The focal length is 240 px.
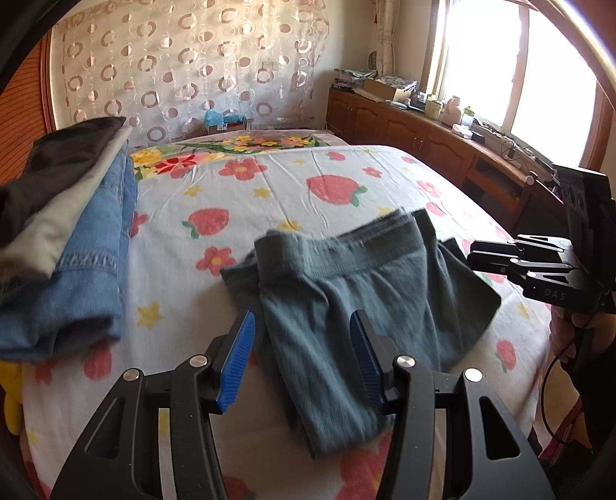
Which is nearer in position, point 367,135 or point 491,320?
point 491,320

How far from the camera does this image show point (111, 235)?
5.35 inches

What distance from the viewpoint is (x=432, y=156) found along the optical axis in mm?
1187

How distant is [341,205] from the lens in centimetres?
26.9

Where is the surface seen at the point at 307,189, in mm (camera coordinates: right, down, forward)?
(6, -87, 285)

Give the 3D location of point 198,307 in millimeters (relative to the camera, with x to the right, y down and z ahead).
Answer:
(-77, 35, 163)

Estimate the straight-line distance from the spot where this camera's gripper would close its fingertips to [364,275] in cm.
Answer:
6.5

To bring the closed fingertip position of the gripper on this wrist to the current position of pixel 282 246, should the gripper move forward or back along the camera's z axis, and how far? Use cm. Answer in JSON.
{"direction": "forward", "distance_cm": 2.1}

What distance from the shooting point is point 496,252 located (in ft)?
0.568

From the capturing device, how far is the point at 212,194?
0.262 m

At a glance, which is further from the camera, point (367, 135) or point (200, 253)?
point (367, 135)

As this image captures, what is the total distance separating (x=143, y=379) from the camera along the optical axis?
0.207 ft

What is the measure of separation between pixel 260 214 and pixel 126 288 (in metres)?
0.151

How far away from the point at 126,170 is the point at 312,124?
2034 mm

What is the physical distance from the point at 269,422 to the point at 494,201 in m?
1.483

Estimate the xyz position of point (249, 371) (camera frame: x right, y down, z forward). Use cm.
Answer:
(-3.3, 7.0, 13.7)

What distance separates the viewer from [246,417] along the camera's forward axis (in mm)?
116

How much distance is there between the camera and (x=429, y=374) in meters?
0.065

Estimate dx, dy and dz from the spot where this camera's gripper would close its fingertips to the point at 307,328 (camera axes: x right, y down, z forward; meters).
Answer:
(0.003, 0.004, 0.005)

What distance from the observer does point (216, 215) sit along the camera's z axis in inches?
9.28

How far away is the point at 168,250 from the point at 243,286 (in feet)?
0.289

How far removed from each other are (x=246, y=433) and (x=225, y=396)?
6.9 centimetres

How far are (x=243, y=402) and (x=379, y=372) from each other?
94 mm

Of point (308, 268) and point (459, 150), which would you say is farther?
point (459, 150)

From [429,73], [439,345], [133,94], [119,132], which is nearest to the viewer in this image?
[439,345]

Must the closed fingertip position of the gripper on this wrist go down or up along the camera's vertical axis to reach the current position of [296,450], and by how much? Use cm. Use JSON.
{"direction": "down", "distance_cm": 7.4}

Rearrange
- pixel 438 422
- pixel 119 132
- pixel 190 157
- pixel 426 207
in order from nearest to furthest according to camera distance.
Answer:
1. pixel 438 422
2. pixel 119 132
3. pixel 426 207
4. pixel 190 157
